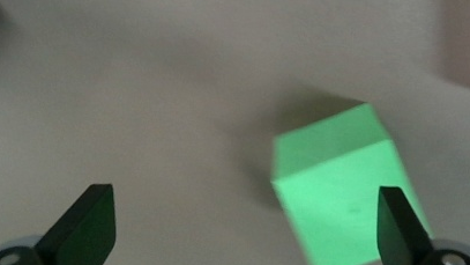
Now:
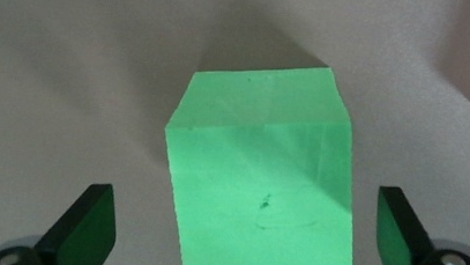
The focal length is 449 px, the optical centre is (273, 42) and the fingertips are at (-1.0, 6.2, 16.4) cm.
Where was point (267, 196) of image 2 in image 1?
[355, 205]
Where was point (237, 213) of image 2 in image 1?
[338, 223]
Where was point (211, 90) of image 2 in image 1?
[292, 147]
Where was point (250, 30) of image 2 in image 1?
[304, 97]
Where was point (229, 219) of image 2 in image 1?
[335, 229]
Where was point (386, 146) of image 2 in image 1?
[427, 144]
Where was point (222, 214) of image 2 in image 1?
[329, 227]
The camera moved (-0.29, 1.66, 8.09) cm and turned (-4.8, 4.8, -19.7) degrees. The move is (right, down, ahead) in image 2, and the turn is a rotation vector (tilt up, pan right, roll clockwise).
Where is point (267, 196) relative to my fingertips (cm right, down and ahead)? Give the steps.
Same point in image 1: (355, 205)
Lens distortion: small
With the camera's turn undone = (355, 205) rotated by (4.8, -4.8, 19.7) degrees = (264, 174)
Parallax in y = 174 − 196 = -22 px
Pixels from centre = 174 − 42 = 132 px
Depth = (focal length × move down − pixels from centre × move ahead) / parallax = (449 × 1.66 − 132 × 8.09) / (-22) = (745.34 − 1067.88) / (-22) = -322.54 / (-22) = 14.7 cm
Right of the camera = (x − centre x) × depth / focal length = (267 − 273) × 14.7 / 449 = -0.2 cm
Down from the camera = (y − centre y) × depth / focal length = (196 − 42) × 14.7 / 449 = 5.0 cm
From the fingertips = (right, down, depth) − fingertips = (-0.2, 5.0, 14.7) − (-1.0, 6.2, 16.4) = (0.8, -1.2, -1.7) cm
Between the fingers? maybe
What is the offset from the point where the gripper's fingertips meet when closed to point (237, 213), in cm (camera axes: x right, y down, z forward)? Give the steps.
Same point in image 1: (338, 223)
Lens distortion: small
With the camera's turn undone = (338, 223) rotated by (4.8, -4.8, 19.7) degrees = (243, 185)
Parallax in y = 185 − 213 = -28 px
Pixels from centre = 185 − 42 = 143 px
Depth = (focal length × move down − pixels from centre × move ahead) / parallax = (449 × 1.66 − 143 × 8.09) / (-28) = (745.34 − 1156.87) / (-28) = -411.53 / (-28) = 14.7 cm
Right of the camera = (x − centre x) × depth / focal length = (237 − 273) × 14.7 / 449 = -1.2 cm
Down from the camera = (y − centre y) × depth / focal length = (213 − 42) × 14.7 / 449 = 5.6 cm
From the fingertips = (right, down, depth) − fingertips = (-1.2, 5.6, 14.7) − (-1.0, 6.2, 16.4) = (-0.2, -0.6, -1.7) cm
Between the fingers? yes
